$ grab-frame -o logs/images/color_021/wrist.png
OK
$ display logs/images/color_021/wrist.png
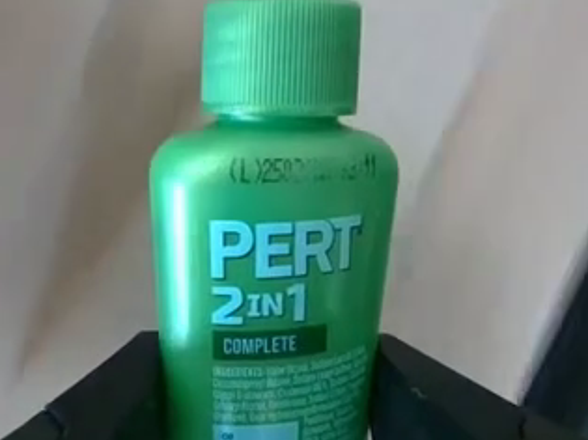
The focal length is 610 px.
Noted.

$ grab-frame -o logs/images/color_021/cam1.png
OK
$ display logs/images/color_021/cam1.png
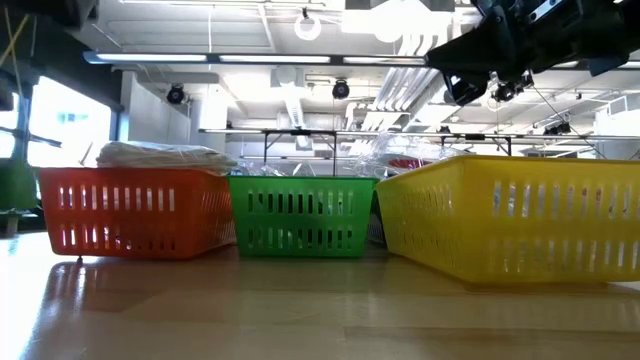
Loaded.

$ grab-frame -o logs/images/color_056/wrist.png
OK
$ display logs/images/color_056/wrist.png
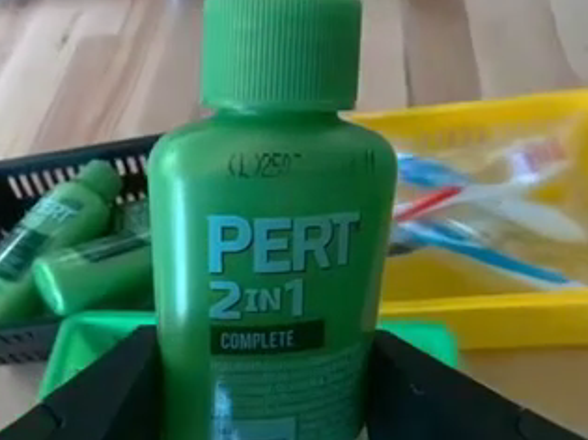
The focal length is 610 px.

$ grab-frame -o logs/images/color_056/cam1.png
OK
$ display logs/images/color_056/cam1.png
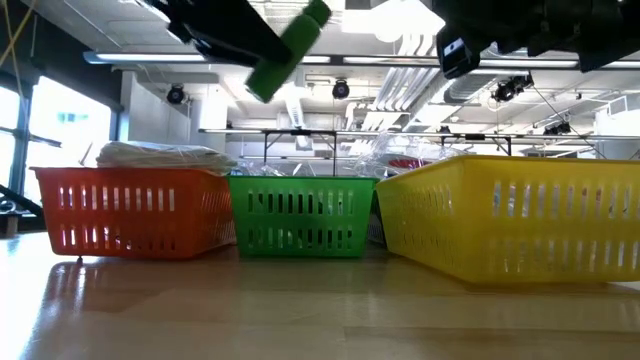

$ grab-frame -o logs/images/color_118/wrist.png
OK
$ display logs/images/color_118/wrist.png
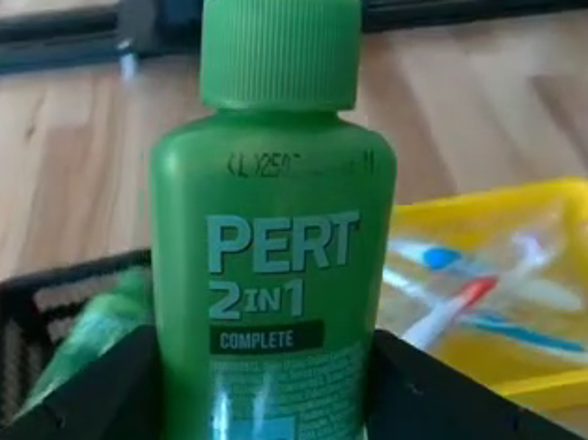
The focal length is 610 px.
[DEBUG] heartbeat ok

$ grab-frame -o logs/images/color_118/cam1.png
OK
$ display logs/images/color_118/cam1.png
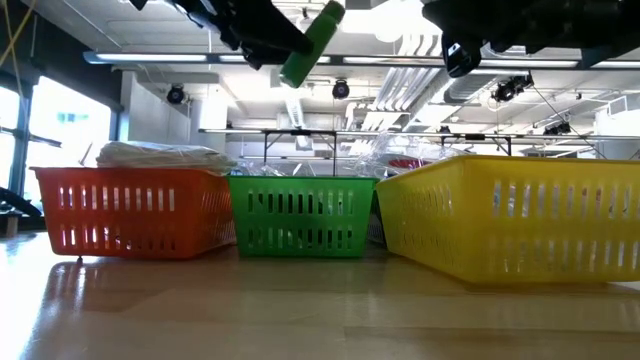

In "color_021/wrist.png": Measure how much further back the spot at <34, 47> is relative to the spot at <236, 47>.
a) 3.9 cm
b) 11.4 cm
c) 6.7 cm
a) 3.9 cm
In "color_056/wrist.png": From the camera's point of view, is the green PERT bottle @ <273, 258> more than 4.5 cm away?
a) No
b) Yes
b) Yes
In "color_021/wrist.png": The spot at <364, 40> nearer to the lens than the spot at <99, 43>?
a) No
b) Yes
a) No
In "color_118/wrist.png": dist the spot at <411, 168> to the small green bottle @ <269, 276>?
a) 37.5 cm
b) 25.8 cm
a) 37.5 cm
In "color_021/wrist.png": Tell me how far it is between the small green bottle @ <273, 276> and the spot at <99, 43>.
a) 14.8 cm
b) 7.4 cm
b) 7.4 cm
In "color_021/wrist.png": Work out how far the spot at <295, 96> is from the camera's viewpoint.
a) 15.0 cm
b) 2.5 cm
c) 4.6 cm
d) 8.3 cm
d) 8.3 cm
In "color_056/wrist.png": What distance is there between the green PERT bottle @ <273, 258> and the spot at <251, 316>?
0.9 cm.
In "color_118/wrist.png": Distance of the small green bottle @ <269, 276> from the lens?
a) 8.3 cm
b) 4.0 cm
a) 8.3 cm
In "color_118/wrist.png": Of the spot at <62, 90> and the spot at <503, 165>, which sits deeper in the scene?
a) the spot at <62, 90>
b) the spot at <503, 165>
a) the spot at <62, 90>
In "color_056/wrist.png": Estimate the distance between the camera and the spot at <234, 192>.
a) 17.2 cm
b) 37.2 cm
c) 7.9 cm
c) 7.9 cm
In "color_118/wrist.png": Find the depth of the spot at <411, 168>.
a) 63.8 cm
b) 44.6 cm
b) 44.6 cm
